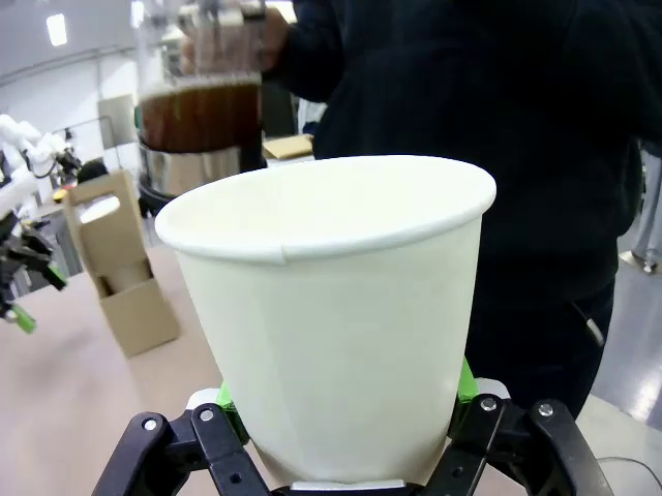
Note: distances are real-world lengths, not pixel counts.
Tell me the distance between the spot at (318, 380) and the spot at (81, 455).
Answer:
37.4 centimeters
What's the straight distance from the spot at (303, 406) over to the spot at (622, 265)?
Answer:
288.6 centimeters
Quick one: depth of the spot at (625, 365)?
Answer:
130.5 centimeters
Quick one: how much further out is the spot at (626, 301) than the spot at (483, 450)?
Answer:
164.7 centimeters
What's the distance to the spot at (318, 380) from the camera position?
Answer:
7.1 centimeters
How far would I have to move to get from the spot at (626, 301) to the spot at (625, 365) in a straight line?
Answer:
61.6 centimeters
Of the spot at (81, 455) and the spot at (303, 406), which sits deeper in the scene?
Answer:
the spot at (81, 455)
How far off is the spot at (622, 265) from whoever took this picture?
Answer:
209.5 centimeters
